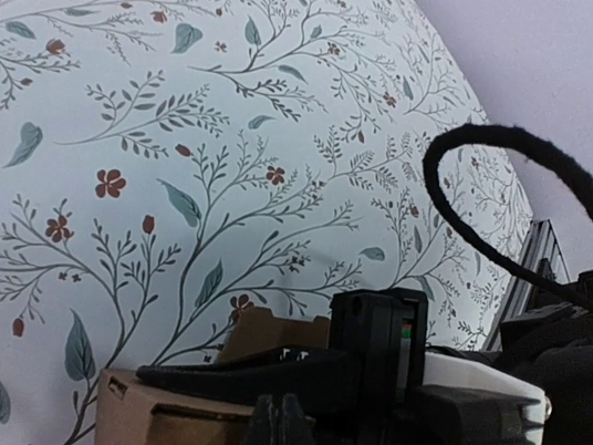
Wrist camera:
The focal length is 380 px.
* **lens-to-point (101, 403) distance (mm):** 128
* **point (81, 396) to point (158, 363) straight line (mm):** 42
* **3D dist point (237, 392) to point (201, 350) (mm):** 84
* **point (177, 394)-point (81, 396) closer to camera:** point (177, 394)
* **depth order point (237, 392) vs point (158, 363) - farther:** point (158, 363)
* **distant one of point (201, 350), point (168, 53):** point (168, 53)
